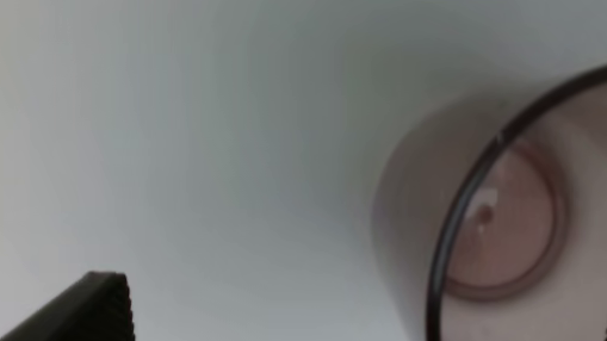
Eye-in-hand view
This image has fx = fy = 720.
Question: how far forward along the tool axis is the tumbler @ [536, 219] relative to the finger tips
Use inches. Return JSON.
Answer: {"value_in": 2.7}

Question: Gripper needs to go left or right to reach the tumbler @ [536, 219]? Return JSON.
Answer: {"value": "right"}

